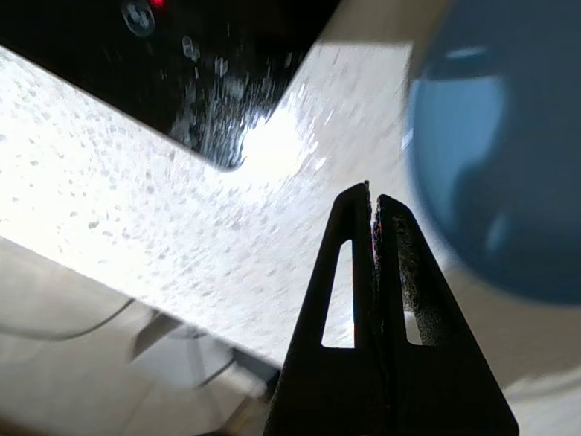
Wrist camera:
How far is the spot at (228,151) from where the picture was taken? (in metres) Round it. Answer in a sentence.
The distance from the camera to the spot at (228,151) is 0.25 m.
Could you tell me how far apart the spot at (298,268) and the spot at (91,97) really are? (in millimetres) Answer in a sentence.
A straight line from the spot at (298,268) to the spot at (91,97) would be 137 mm long.
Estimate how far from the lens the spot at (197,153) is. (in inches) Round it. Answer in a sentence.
Relative to the camera, the spot at (197,153) sits at a depth of 10 in.
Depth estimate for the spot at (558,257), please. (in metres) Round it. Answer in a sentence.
The camera sees the spot at (558,257) at a depth of 0.26 m.
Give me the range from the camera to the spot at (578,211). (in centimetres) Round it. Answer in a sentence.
From where the picture was taken, the spot at (578,211) is about 25 cm away.
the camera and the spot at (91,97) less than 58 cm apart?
Yep.
